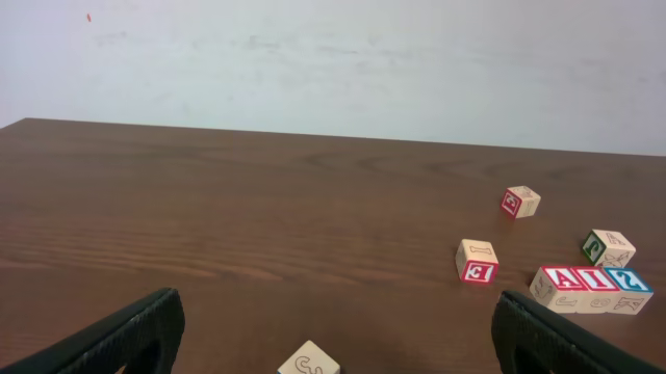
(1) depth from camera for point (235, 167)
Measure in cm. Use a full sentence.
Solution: Point (235, 167) has a depth from the camera of 50.0 cm.
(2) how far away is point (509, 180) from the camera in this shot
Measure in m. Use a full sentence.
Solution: Along the camera's viewing axis, point (509, 180) is 0.516 m out.
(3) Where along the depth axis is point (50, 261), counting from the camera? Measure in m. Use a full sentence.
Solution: The estimated depth of point (50, 261) from the camera is 0.321 m.
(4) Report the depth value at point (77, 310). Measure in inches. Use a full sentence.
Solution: Point (77, 310) has a depth from the camera of 10.9 in.
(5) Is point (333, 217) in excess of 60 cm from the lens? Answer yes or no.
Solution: no
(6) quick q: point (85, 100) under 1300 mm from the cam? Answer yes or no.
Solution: yes
